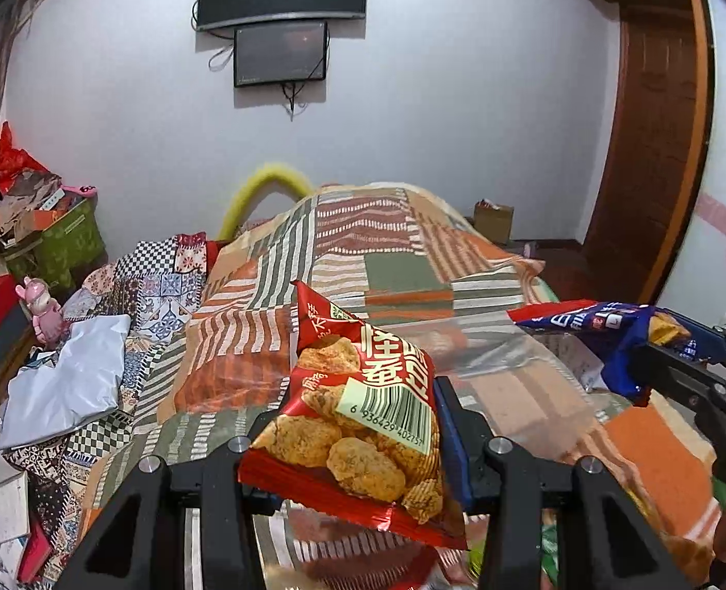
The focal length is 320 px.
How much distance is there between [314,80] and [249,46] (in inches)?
13.12

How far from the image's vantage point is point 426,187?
1591 mm

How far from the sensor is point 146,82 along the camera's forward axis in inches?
37.12

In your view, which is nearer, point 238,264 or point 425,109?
point 238,264

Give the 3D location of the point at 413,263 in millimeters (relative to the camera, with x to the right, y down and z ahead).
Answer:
(82, -51, 515)

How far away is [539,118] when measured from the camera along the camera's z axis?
143.6 centimetres

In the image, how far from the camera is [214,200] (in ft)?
4.519

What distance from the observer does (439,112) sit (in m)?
1.358

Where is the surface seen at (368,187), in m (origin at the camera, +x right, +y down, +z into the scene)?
(0.012, -0.254, 0.723)

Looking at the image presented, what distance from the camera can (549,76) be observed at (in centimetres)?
127.7

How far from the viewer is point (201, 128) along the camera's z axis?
1164 millimetres

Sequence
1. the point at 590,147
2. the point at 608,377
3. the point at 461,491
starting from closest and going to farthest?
the point at 461,491 < the point at 608,377 < the point at 590,147

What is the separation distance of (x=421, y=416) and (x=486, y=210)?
1502 millimetres

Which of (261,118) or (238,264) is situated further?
(261,118)

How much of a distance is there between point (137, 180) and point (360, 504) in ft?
5.564

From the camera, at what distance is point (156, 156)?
3.826 ft

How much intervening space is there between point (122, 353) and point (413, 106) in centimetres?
150.9

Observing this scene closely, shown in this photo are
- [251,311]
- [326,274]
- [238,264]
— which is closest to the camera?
[251,311]

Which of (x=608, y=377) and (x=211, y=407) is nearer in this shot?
(x=608, y=377)

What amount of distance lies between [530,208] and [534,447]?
1951 millimetres

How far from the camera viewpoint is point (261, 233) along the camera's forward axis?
0.782m

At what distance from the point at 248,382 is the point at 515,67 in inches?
73.74

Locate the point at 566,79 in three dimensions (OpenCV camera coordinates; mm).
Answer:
(1223, -1331, 1290)
